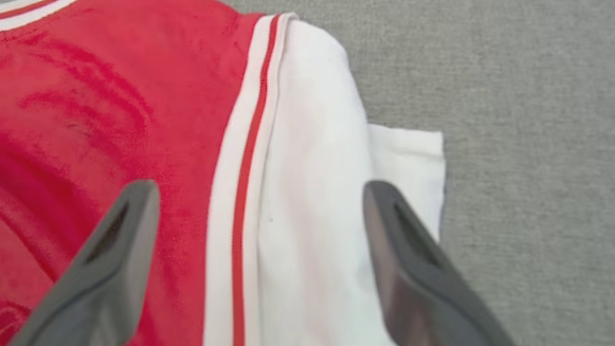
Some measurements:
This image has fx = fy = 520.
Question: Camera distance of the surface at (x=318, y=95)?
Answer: 186 mm

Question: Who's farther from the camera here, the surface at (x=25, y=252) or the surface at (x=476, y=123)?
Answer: The surface at (x=476, y=123)

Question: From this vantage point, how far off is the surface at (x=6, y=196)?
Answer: 153 mm

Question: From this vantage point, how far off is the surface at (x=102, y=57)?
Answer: 203 mm

